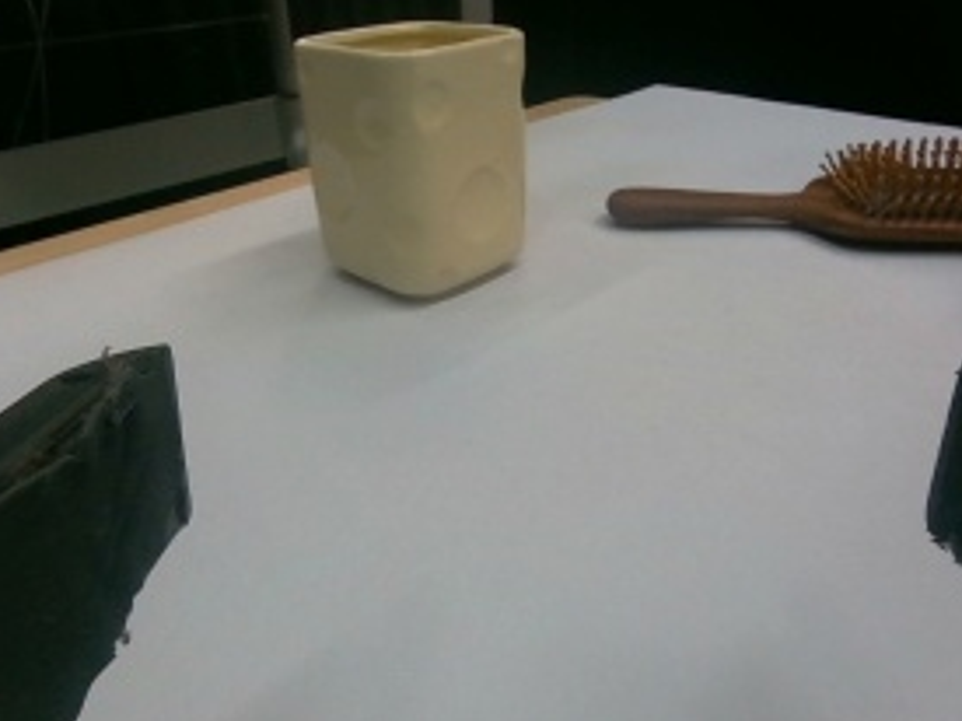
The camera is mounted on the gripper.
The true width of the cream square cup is 4 inches.
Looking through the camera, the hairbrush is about 15 inches away.
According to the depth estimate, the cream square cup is 12 inches from the camera.
